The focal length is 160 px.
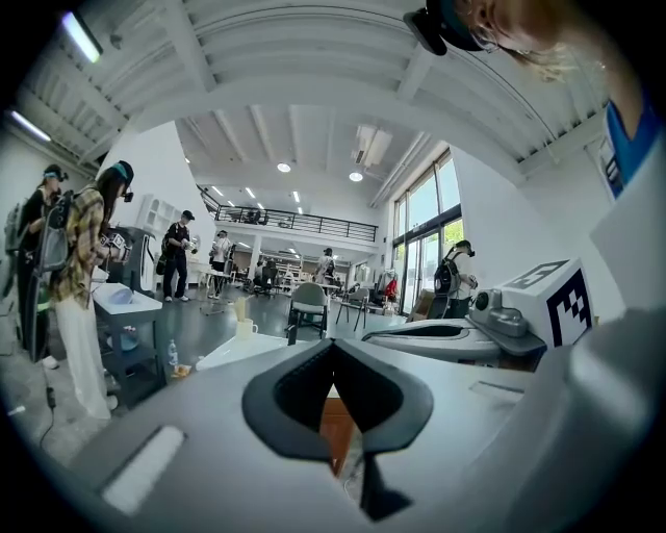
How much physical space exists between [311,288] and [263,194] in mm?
7544

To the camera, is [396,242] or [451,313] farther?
[396,242]

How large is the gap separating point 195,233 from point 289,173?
17.056 feet

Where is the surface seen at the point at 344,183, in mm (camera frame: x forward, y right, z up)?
(7133, 634, 3786)

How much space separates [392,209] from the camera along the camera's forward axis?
20.046 feet

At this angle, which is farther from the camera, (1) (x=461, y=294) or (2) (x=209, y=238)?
(2) (x=209, y=238)

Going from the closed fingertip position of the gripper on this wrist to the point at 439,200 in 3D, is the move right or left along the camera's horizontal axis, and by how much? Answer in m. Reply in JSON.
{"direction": "right", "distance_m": 2.763}

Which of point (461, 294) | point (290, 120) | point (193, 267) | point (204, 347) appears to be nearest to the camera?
point (204, 347)

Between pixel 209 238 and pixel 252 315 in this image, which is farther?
pixel 209 238

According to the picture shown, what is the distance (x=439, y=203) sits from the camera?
3424 millimetres

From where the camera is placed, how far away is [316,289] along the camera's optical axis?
6.196 ft

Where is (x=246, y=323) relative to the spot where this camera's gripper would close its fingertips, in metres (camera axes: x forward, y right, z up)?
(0.606, -0.447, -0.262)

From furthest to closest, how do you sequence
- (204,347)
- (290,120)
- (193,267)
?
(290,120) → (193,267) → (204,347)

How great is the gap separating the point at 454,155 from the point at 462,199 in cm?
113.3

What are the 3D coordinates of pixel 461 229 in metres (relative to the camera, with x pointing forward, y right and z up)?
(2.763, 2.769, 0.689)

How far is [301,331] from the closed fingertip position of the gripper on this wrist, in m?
2.434

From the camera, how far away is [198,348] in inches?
46.06

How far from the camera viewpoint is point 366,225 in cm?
712.1

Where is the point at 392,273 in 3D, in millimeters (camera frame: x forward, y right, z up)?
(4942, 1998, -379)

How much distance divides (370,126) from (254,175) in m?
5.857

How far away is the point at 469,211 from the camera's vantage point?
2217 mm

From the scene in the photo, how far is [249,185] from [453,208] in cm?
820.1

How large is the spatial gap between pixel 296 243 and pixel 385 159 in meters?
5.178

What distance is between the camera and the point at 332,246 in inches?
270.20

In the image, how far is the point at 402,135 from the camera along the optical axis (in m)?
4.021

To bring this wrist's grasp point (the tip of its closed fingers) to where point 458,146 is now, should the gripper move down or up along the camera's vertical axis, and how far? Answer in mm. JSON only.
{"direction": "up", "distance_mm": 1286}

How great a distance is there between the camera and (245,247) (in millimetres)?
6932
